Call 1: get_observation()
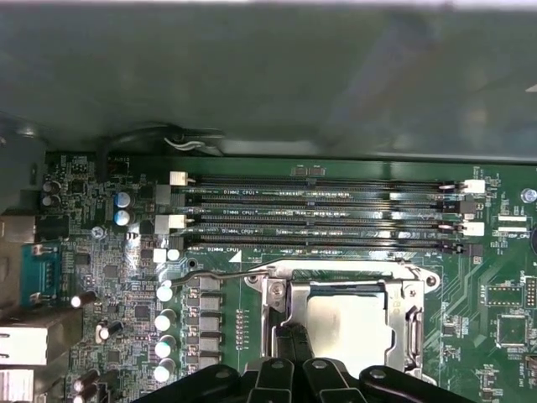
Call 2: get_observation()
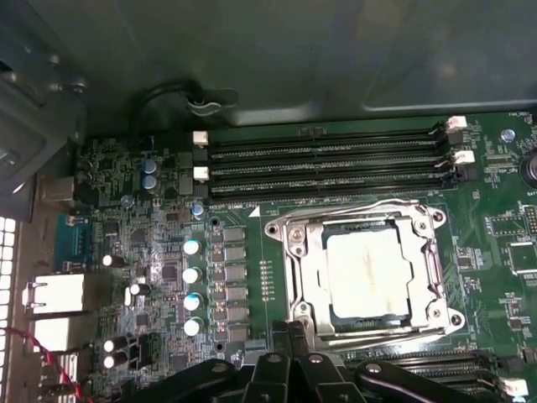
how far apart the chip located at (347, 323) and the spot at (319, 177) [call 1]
Around 7.6 centimetres, point to point.

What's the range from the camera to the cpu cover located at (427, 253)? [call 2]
17.8 centimetres.

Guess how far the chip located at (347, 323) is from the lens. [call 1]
The chip located at (347, 323) sits about 16.8 centimetres away.

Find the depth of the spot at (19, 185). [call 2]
Roughly 14.1 centimetres.

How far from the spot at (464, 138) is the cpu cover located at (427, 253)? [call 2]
Looks like 7.7 centimetres.

